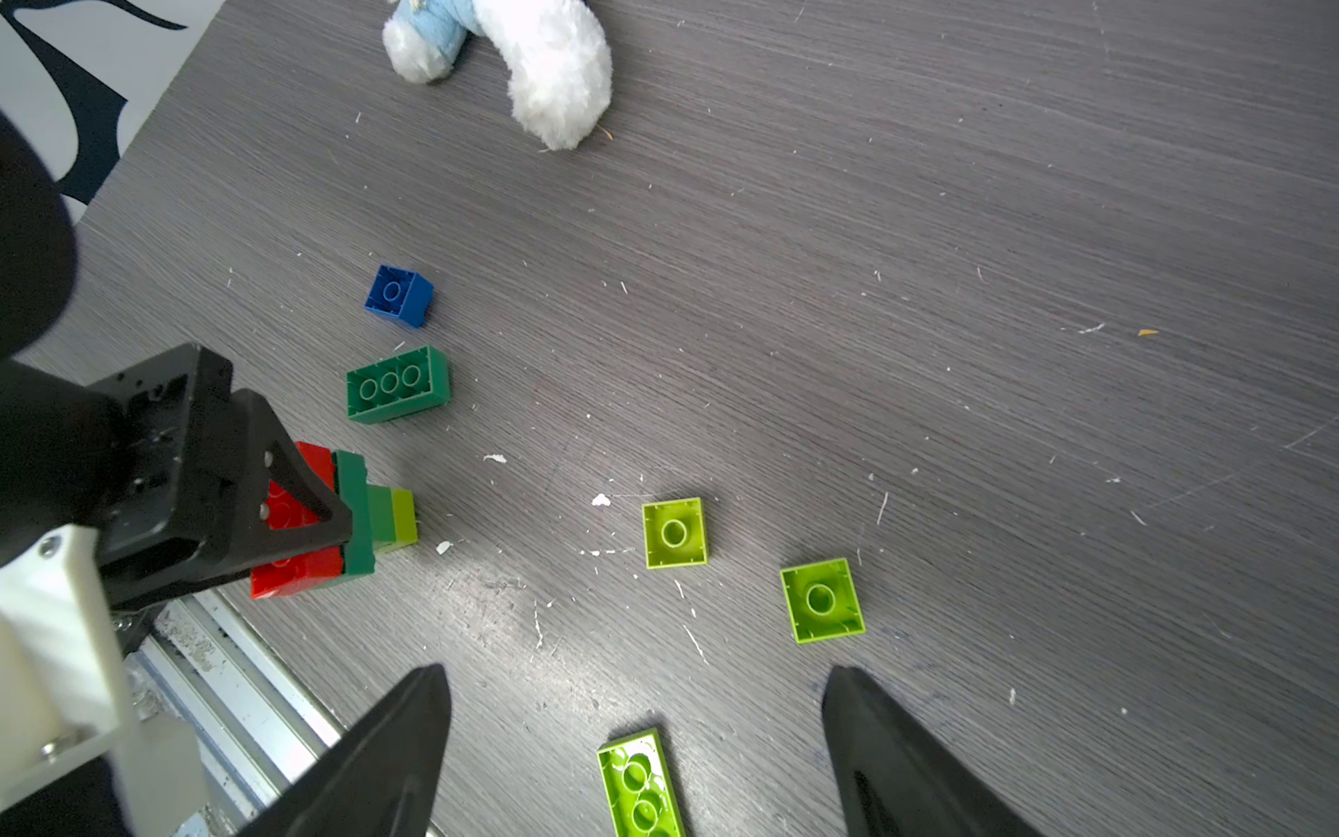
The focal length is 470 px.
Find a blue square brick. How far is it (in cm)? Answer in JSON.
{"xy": [399, 293], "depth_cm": 31.8}
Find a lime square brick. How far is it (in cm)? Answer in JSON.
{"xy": [675, 533], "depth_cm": 25.1}
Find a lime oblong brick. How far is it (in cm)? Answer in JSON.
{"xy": [641, 782], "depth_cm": 23.7}
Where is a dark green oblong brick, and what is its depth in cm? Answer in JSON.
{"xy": [397, 382], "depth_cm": 30.4}
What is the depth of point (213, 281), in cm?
39.5
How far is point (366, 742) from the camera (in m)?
0.073
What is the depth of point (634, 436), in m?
0.283
